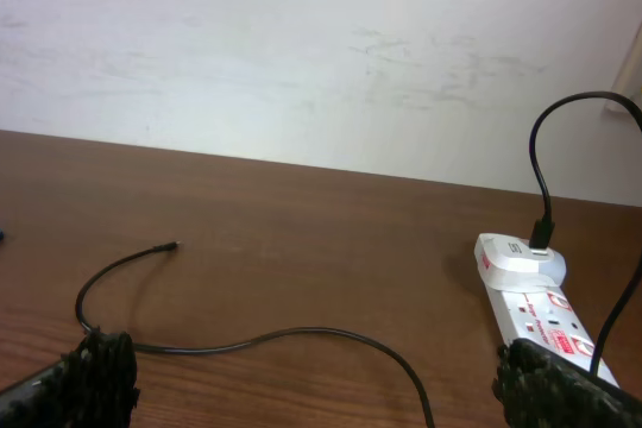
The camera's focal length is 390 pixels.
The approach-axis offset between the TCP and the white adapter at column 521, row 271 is 215 millimetres.
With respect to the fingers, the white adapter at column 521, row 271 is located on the right.
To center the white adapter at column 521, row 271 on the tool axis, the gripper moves 172 millimetres right and 116 millimetres down.
